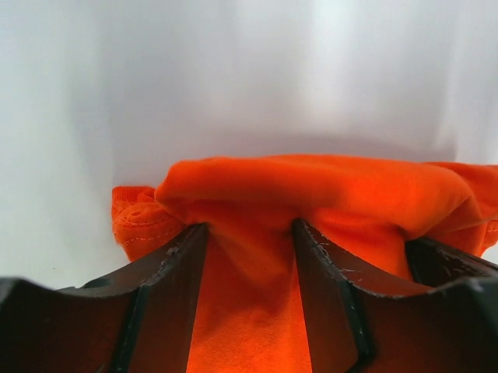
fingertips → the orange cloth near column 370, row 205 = 2.3 inches
